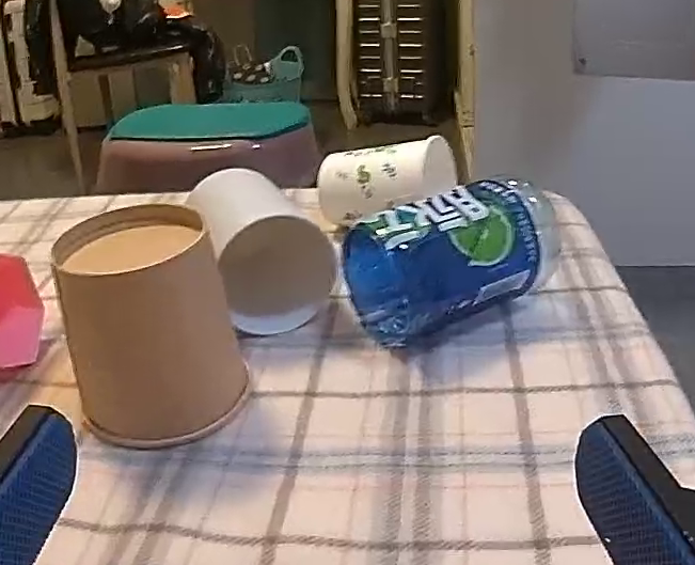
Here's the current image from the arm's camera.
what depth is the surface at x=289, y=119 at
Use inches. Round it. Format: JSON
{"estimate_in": 37}
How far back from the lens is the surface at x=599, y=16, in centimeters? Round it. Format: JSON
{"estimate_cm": 128}
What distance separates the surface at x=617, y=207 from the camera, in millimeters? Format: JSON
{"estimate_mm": 1366}
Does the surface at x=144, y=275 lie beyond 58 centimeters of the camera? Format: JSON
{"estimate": false}
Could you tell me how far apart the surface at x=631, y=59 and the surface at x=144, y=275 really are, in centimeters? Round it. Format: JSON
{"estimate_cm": 141}
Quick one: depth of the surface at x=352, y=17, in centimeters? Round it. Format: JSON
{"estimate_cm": 229}
